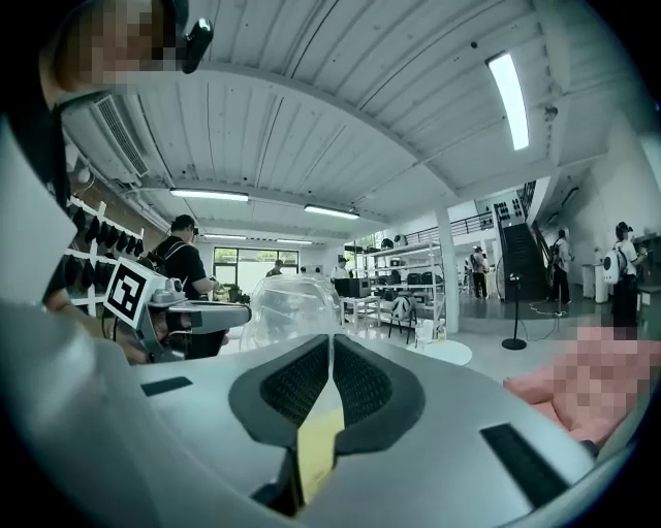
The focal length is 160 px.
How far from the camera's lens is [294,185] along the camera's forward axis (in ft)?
8.320

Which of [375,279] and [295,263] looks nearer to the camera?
[375,279]

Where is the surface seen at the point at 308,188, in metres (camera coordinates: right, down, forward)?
(-0.429, -1.271, 2.669)

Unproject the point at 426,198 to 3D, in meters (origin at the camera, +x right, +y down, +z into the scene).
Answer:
(2.034, -1.289, 2.947)

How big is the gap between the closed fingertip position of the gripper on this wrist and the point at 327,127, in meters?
2.004

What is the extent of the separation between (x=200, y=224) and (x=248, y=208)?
1.643 metres

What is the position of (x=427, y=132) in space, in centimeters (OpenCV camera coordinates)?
(112.0, -148.2, 136.1)

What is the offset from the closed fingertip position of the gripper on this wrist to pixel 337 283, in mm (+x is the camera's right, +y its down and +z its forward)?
(139, 574, 3731)

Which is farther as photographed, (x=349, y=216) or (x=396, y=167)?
(x=349, y=216)

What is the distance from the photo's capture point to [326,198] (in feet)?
10.051

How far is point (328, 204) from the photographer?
3.201m

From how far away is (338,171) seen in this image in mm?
2235

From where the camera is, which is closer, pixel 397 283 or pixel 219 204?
pixel 219 204

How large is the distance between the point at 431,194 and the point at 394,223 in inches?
48.26

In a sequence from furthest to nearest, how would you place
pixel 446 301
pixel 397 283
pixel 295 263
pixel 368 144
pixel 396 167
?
pixel 295 263, pixel 397 283, pixel 446 301, pixel 396 167, pixel 368 144

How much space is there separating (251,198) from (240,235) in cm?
226.1

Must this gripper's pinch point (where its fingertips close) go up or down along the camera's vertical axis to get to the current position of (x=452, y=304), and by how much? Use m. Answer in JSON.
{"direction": "down", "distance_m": 0.846}

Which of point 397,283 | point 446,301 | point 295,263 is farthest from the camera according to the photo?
point 295,263

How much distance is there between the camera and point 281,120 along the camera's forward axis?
4.203 feet

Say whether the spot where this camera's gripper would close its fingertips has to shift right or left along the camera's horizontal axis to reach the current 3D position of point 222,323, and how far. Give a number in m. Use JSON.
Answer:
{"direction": "left", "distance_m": 0.119}

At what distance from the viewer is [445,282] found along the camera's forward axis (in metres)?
2.638

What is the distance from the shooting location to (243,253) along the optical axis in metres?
4.655

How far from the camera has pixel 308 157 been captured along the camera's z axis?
1905mm

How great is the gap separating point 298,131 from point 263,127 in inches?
15.71

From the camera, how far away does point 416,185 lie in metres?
2.490

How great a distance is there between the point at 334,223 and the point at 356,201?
131.5cm

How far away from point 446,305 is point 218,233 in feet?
20.064
